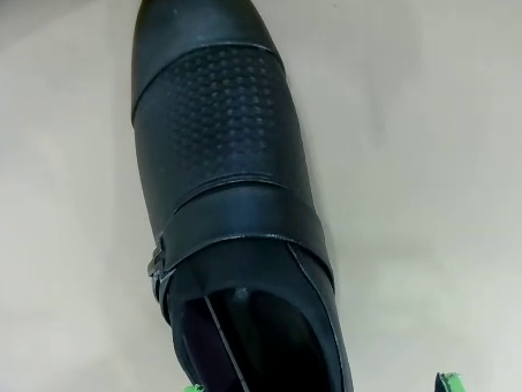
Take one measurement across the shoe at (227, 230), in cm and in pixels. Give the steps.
Real span ≈ 6.8 cm
Opposite edges: (156, 247), (316, 211)
Span in the image = √((316 - 156)² + (247 - 211)²) = 164 px
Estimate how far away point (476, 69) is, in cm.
21.3
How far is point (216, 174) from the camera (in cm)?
15.8
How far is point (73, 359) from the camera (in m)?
0.268
